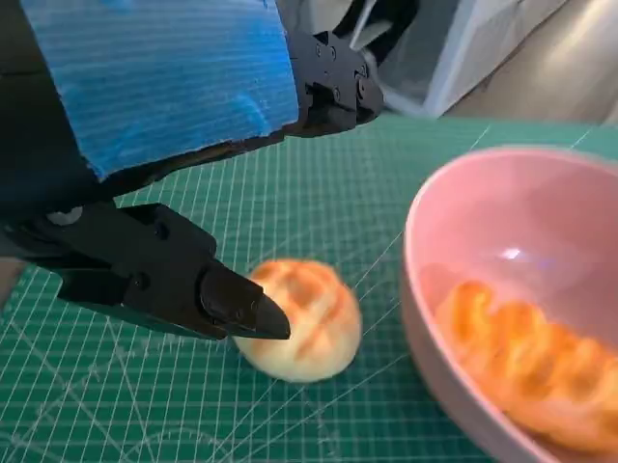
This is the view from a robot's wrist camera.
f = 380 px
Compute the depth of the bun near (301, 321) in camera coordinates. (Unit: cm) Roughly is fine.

20 centimetres.

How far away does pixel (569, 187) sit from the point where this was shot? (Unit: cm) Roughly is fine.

24 centimetres.

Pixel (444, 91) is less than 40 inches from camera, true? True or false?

False.

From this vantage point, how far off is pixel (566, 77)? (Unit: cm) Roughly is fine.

169 centimetres.

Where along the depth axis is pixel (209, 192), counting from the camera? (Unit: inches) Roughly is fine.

13 inches.

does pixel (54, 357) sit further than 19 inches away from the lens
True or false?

False.

